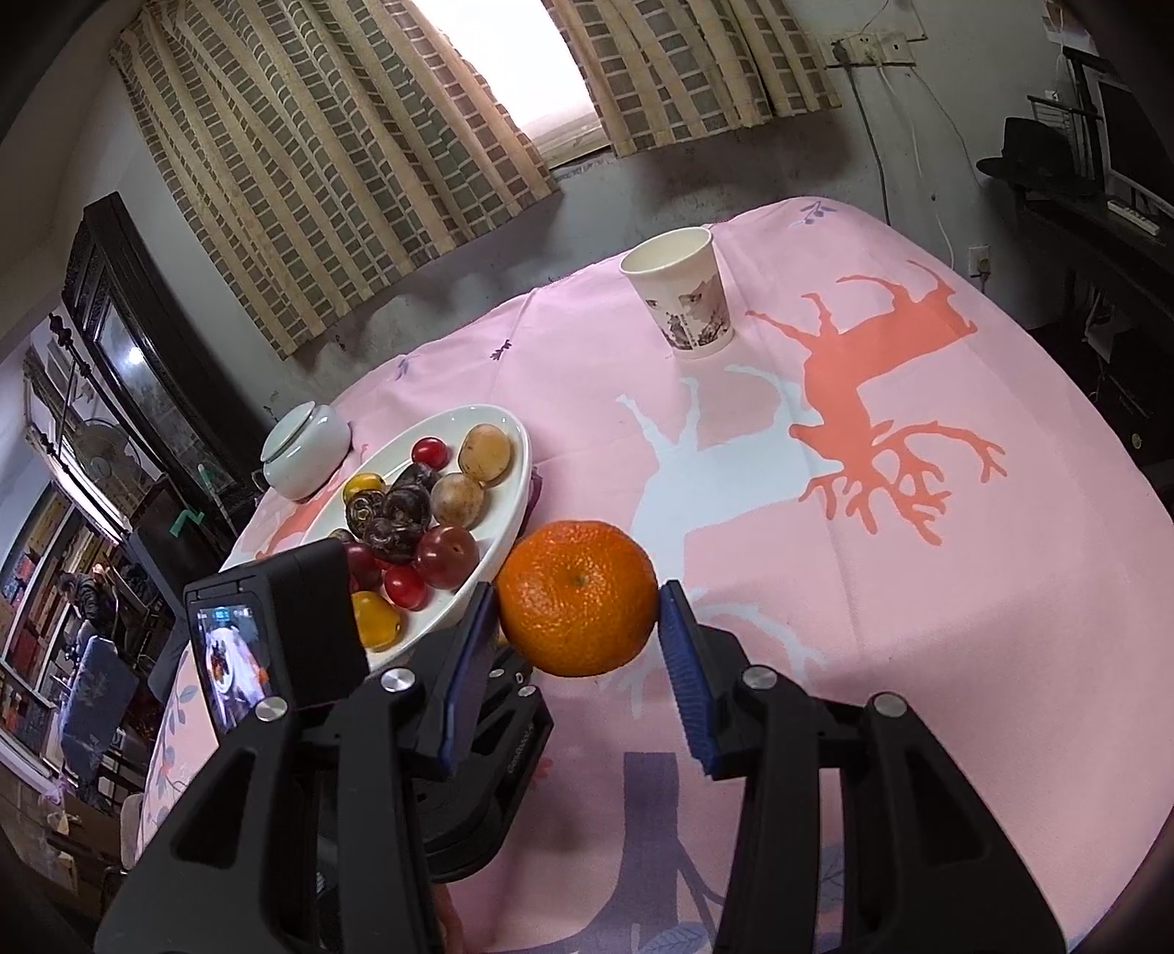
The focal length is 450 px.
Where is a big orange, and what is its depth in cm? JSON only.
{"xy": [577, 588], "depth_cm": 11.2}
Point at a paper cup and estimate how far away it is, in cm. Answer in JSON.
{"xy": [670, 269], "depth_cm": 27.0}
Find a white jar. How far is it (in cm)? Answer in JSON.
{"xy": [307, 445], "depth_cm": 49.2}
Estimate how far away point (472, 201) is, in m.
0.792
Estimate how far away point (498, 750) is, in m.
0.118
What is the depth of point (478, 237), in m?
0.941
